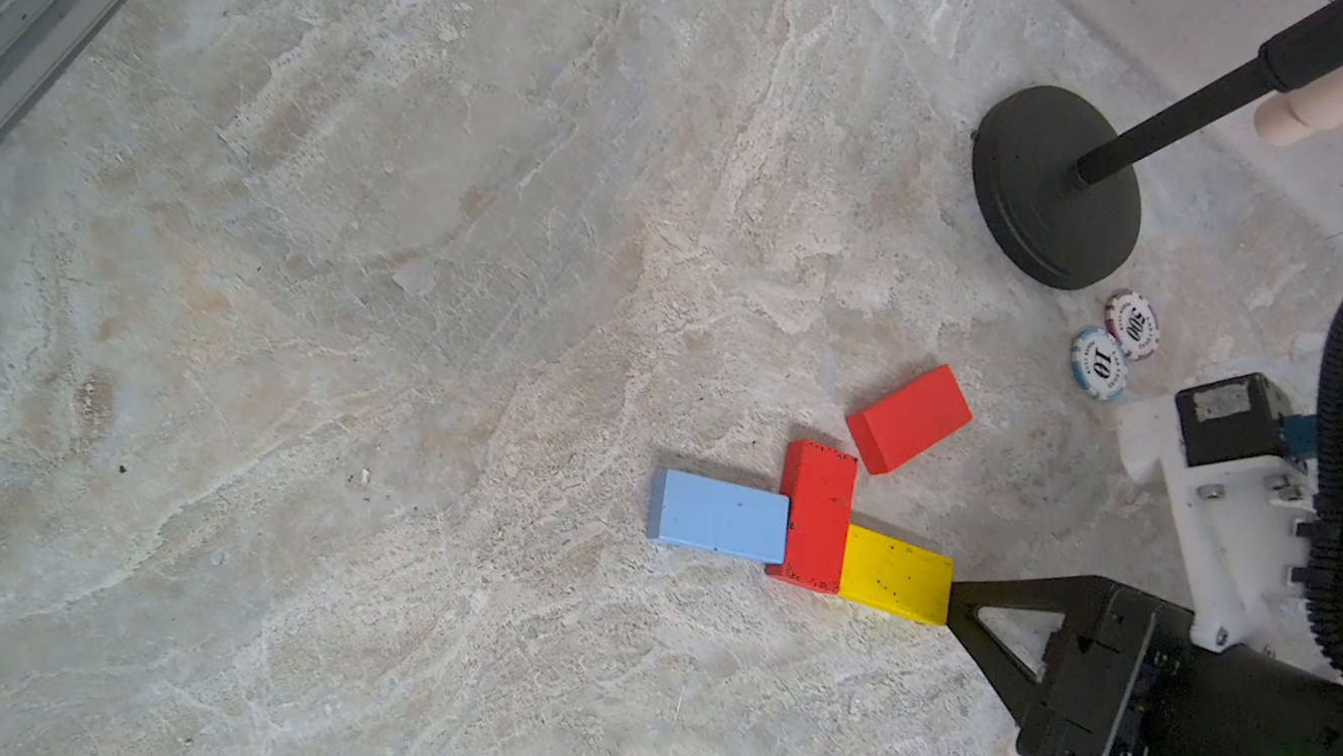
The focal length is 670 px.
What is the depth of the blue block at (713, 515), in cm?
30.1
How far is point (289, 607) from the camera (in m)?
0.242
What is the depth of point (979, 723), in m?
0.317
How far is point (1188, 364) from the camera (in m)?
0.398
